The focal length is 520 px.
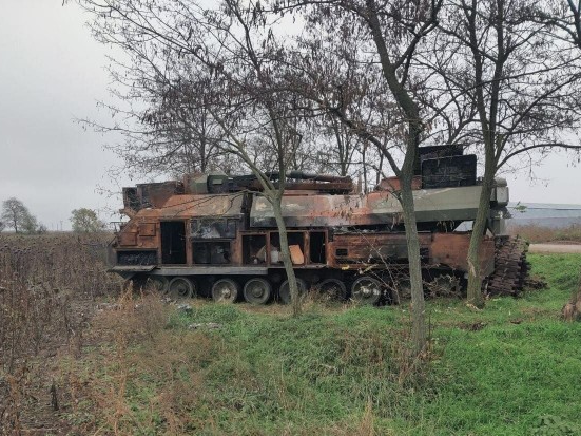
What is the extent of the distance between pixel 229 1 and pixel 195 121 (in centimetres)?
212

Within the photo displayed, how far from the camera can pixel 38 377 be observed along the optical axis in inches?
219

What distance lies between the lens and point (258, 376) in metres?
5.86

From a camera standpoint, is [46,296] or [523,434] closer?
[523,434]

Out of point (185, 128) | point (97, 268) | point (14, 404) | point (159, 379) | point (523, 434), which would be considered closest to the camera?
point (14, 404)

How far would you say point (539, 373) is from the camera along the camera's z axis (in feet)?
19.9

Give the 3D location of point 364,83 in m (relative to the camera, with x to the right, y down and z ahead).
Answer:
(0.93, -1.68, 6.59)

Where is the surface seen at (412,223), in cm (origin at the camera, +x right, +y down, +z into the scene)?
(146, 6, 629)

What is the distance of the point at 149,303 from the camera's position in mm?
8380

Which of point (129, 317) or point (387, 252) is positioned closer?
point (129, 317)

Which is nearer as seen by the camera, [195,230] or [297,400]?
[297,400]

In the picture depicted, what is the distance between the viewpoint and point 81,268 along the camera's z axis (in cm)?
1370

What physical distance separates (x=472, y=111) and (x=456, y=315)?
4553 millimetres

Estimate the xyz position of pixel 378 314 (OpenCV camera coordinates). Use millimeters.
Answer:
(1486, 1630, 8913)

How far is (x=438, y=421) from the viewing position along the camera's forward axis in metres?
5.11

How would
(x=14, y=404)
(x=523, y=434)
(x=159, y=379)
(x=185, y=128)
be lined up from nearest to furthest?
(x=14, y=404), (x=523, y=434), (x=159, y=379), (x=185, y=128)

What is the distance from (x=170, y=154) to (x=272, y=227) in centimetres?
369

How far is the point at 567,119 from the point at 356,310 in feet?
15.8

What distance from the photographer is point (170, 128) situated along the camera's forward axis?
8658 mm

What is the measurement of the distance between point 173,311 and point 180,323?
31.5 inches

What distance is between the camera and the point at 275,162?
11.5 meters

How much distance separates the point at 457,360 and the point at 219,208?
786cm

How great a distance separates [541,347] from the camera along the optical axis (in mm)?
6920
